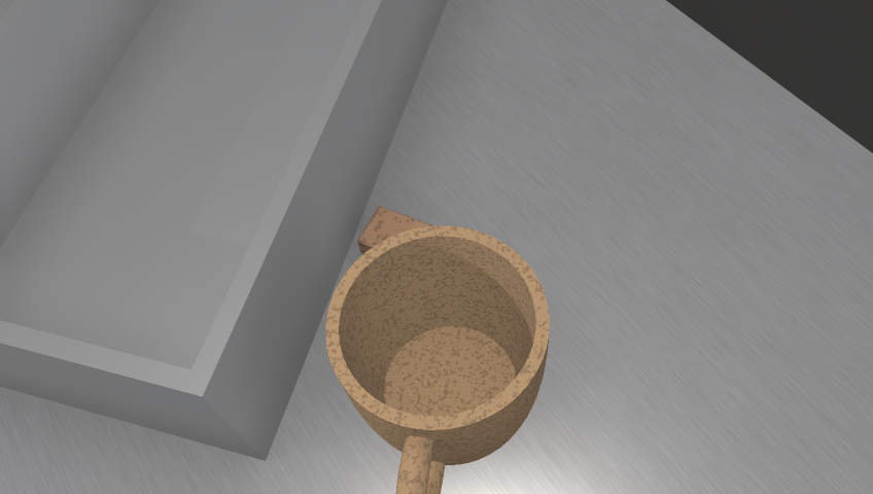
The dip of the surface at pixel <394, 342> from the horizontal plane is 77 deg.
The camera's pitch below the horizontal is 59 deg.
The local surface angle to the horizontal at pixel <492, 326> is 77 deg.
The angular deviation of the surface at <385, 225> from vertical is 90 deg.
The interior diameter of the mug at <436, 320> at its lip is 6.8 cm.
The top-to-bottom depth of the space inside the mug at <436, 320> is 6.4 cm.
